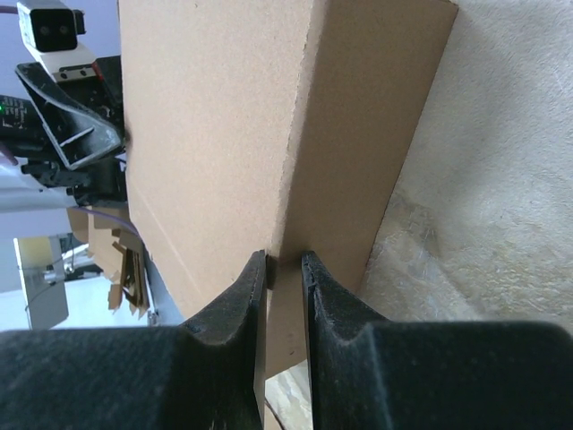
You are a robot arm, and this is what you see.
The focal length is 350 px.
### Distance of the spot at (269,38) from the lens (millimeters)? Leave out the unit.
120

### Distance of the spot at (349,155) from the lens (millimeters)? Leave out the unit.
132

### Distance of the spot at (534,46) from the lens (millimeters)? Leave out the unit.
104

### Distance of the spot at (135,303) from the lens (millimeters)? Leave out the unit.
1056

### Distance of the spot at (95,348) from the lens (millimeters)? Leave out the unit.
33

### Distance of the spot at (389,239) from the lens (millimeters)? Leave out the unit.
167

